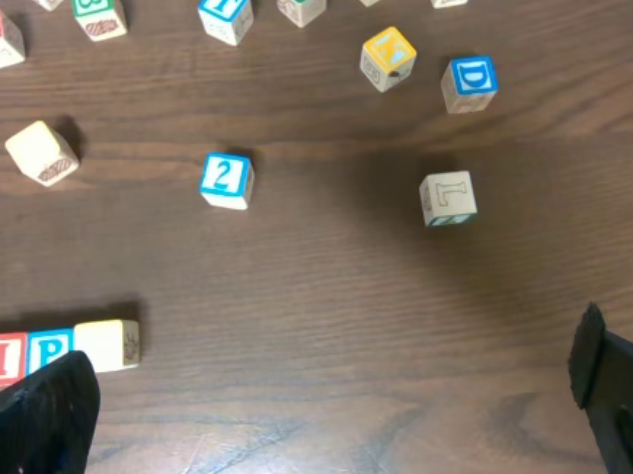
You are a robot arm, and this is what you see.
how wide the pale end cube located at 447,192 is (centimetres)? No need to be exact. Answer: Best guess: 3 cm.
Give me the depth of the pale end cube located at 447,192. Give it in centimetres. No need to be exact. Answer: Its depth is about 32 cm.
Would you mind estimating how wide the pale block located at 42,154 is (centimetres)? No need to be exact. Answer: Around 4 cm across.
